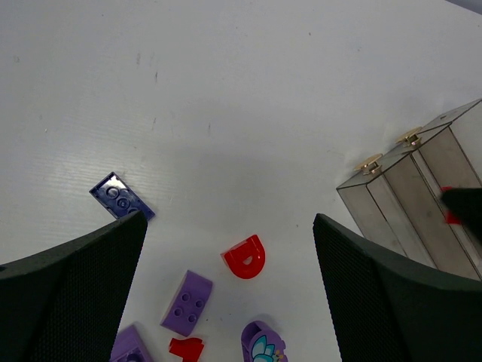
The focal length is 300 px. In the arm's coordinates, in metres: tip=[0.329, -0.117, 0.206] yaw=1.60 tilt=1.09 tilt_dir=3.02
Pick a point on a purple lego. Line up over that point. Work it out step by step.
Purple lego: at (186, 307)
Spot straight below the gripper: (188, 228)
Gap right in the picture ≈ 0.001 m
Gap up in the picture ≈ -0.080 m
Picture right, in the arm's axes = (cos(yaw), sin(yaw)) = (cos(1.60), sin(1.60)) = (-0.029, 1.000)
Picture up, in the arm's axes = (-sin(yaw), cos(yaw)) = (-1.000, -0.029)
Move = gap right × picture right + gap up × picture up = 0.001 × (-0.029, 1.000) + (-0.080) × (-1.000, -0.029) = (0.080, 0.003) m
New position = tip + move = (0.329, -0.117) + (0.080, 0.003) = (0.409, -0.114) m
Length of the move = √(0.080² + 0.003²) = 0.080 m
Lined up to begin with (within 0.02 m)? 0.080 ≥ 0.02, so no
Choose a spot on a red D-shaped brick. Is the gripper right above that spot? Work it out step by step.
Red D-shaped brick: at (245, 258)
Spot straight below the gripper: (188, 228)
Gap right in the picture ≈ 0.063 m
Gap up in the picture ≈ -0.032 m
Picture right, in the arm's axes = (cos(yaw), sin(yaw)) = (cos(1.60), sin(1.60)) = (-0.029, 1.000)
Picture up, in the arm's axes = (-sin(yaw), cos(yaw)) = (-1.000, -0.029)
Move = gap right × picture right + gap up × picture up = 0.063 × (-0.029, 1.000) + (-0.032) × (-1.000, -0.029) = (0.030, 0.064) m
New position = tip + move = (0.329, -0.117) + (0.030, 0.064) = (0.359, -0.053) m
Length of the move = √(0.030² + 0.064²) = 0.071 m
Lined up (within 0.02 m)? 0.071 ≥ 0.02, so no
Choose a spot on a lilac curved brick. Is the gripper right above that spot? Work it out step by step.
Lilac curved brick: at (261, 345)
Spot straight below the gripper: (188, 228)
Gap right in the picture ≈ 0.079 m
Gap up in the picture ≈ -0.119 m
Picture right, in the arm's axes = (cos(yaw), sin(yaw)) = (cos(1.60), sin(1.60)) = (-0.029, 1.000)
Picture up, in the arm's axes = (-sin(yaw), cos(yaw)) = (-1.000, -0.029)
Move = gap right × picture right + gap up × picture up = 0.079 × (-0.029, 1.000) + (-0.119) × (-1.000, -0.029) = (0.117, 0.082) m
New position = tip + move = (0.329, -0.117) + (0.117, 0.082) = (0.446, -0.035) m
Length of the move = √(0.117² + 0.082²) = 0.143 m
Lined up (within 0.02 m)? 0.143 ≥ 0.02, so no
